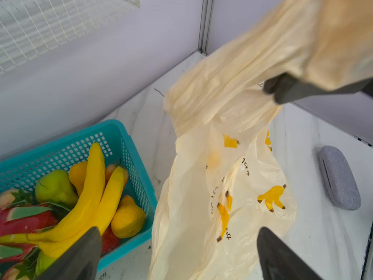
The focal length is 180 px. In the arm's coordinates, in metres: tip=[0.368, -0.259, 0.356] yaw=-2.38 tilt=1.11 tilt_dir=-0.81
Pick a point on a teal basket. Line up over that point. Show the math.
Teal basket: pixel (23, 163)
Going straight down, the gripper lands at: (178, 269)
Error right in the picture ≈ -0.327 m
Error up in the picture ≈ 0.168 m
Picture right, in the arm's axes = (cos(yaw), sin(yaw)) = (cos(-2.38), sin(-2.38)) = (-0.724, -0.690)
Picture up, in the arm's axes = (-sin(yaw), cos(yaw)) = (0.690, -0.724)
Move = error right × picture right + error up × picture up = -0.327 × (-0.724, -0.690) + 0.168 × (0.690, -0.724) = (0.353, 0.104) m
Goal = tip + move = (0.368, -0.259) + (0.353, 0.104) = (0.721, -0.155) m
Length of the move = √(0.353² + 0.104²) = 0.368 m
Lined up before the move (within 0.02 m)? 0.368 ≥ 0.02, so no
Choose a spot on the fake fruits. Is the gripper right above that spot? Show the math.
Fake fruits: pixel (94, 199)
Going straight down, the gripper lands at: (178, 269)
Error right in the picture ≈ -0.158 m
Error up in the picture ≈ 0.097 m
Picture right, in the arm's axes = (cos(yaw), sin(yaw)) = (cos(-2.38), sin(-2.38)) = (-0.724, -0.690)
Picture up, in the arm's axes = (-sin(yaw), cos(yaw)) = (0.690, -0.724)
Move = error right × picture right + error up × picture up = -0.158 × (-0.724, -0.690) + 0.097 × (0.690, -0.724) = (0.181, 0.039) m
Goal = tip + move = (0.368, -0.259) + (0.181, 0.039) = (0.549, -0.220) m
Length of the move = √(0.181² + 0.039²) = 0.185 m
Lined up (within 0.02 m)? 0.185 ≥ 0.02, so no
